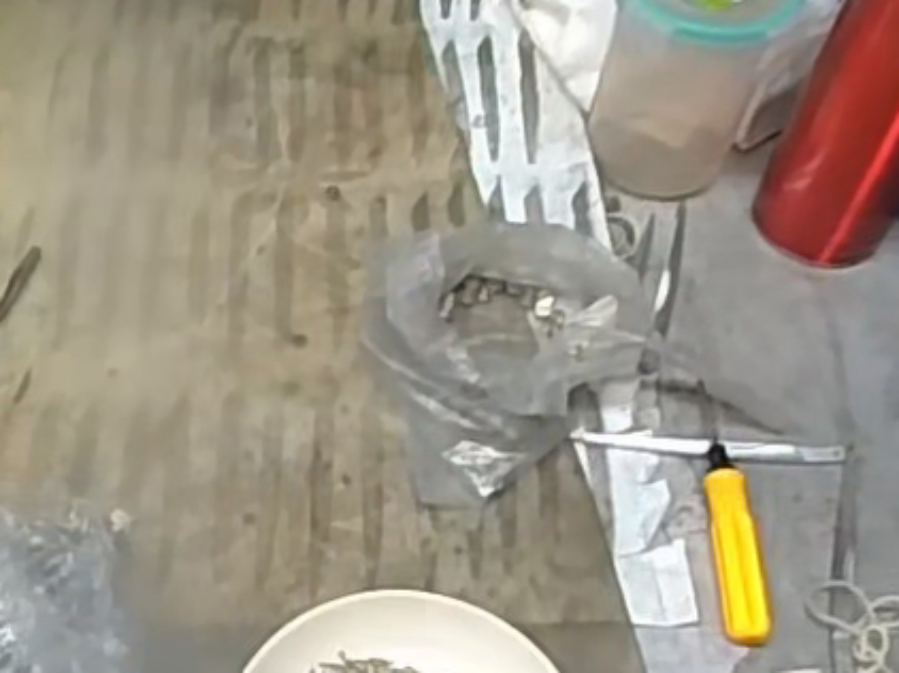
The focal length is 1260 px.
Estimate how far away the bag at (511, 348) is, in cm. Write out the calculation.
Opposite edges: (366, 328), (653, 328)
Real size ≈ 11.8 cm
Size in pixels = 653 - 366 = 287 px
Distance = focal length * real size / size in pixels = 1260 * 11.8 / 287 = 51.8 cm
